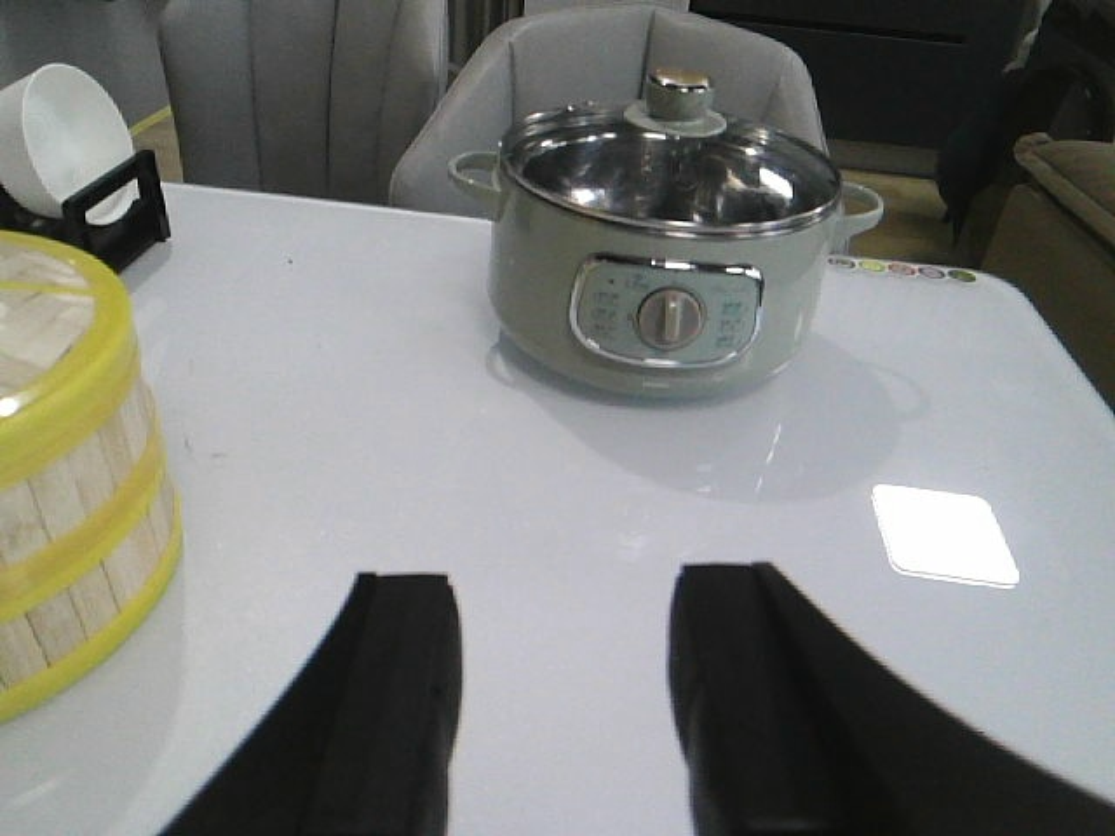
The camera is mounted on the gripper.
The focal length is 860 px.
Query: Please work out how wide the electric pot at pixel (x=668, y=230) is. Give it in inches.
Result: 9.9 inches
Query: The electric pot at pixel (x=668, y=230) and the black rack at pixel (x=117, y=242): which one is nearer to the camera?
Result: the electric pot
